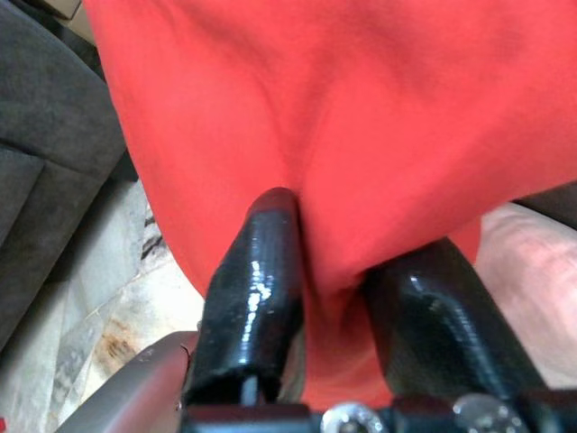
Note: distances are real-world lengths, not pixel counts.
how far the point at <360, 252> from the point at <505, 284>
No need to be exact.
Approximately 16 cm.
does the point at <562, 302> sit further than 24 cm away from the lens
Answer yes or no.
no
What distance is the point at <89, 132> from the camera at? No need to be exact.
79 cm, roughly.
